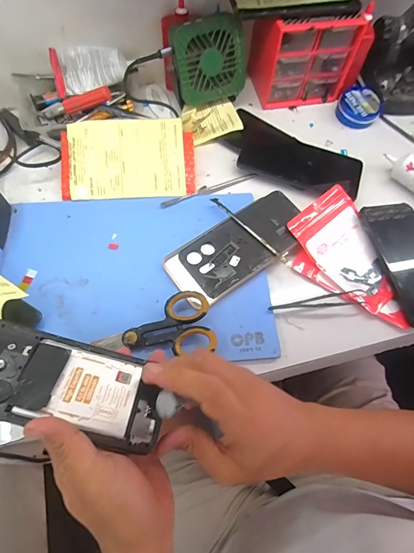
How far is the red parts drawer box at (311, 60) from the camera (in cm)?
51.8
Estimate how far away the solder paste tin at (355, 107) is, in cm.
53.6
